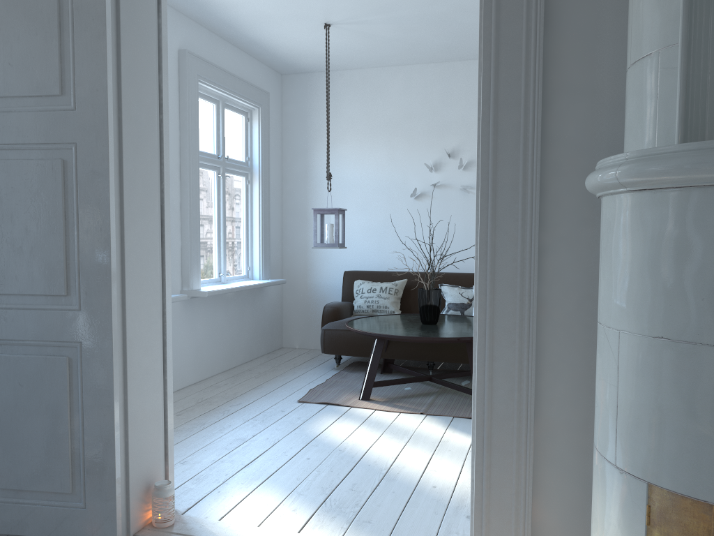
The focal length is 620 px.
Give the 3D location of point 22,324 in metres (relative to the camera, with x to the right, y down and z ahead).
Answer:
(-1.24, 0.17, 2.29)

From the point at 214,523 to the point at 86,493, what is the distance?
51 cm

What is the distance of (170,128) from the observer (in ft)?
14.7

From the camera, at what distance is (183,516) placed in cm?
254

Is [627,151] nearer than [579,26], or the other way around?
[627,151]

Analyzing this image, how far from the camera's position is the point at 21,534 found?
2.34 metres

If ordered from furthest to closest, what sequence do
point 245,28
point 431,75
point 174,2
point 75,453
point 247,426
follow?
point 431,75 → point 245,28 → point 174,2 → point 247,426 → point 75,453

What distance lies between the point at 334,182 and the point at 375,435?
3225 millimetres

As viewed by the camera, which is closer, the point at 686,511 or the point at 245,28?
the point at 686,511

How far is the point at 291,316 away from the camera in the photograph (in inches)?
254

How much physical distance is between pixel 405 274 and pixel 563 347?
399 cm

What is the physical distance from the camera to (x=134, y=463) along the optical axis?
2.38m

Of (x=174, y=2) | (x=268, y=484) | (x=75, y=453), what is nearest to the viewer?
(x=75, y=453)

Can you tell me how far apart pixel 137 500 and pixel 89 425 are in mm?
371

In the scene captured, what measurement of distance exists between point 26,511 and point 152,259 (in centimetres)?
106

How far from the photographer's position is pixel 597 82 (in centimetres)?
179

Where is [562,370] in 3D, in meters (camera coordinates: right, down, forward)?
(0.62, 0.28, 1.87)

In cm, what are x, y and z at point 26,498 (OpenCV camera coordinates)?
(-125, 83, 234)

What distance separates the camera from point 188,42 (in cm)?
469

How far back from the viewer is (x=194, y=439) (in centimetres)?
354

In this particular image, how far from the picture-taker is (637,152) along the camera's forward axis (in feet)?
4.35

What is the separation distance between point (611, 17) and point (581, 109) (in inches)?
10.5
